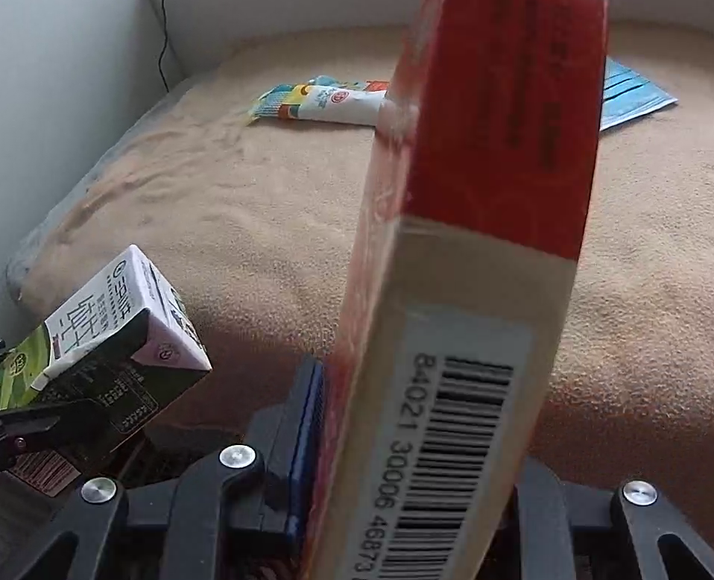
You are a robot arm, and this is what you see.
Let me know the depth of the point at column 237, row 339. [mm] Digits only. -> 241
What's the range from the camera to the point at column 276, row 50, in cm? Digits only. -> 53.4
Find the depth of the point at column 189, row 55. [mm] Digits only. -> 639
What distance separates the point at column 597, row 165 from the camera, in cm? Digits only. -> 24.0
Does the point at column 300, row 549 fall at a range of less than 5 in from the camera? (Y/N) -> Y.
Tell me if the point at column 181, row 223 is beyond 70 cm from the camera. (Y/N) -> N.
